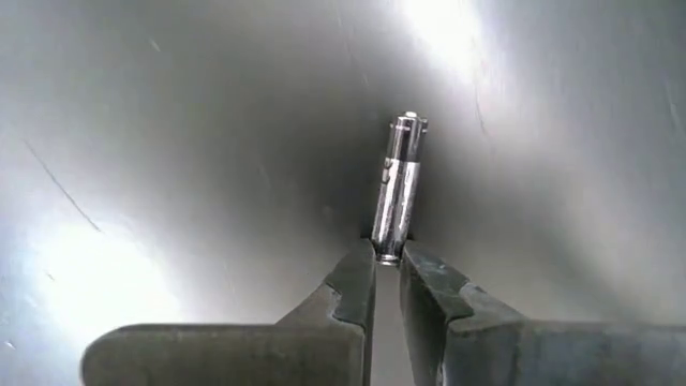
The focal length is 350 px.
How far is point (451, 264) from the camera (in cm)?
11.1
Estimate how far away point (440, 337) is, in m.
0.07
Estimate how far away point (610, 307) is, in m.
0.11
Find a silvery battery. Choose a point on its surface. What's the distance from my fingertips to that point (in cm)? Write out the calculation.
Where the fingertips would meet: pixel (380, 254), depth ≈ 10.9 cm
Silvery battery: pixel (399, 187), depth ≈ 10.3 cm
Forward = object depth − fingertip depth = 10.3 − 10.9 = -0.6 cm
Right of the fingertips ≈ 0.5 cm
Down from the fingertips ≈ -2.1 cm
Total distance = √(forward² + right² + down²) = √((-0.6)² + 0.5² + (-2.1)²) = 2.2 cm
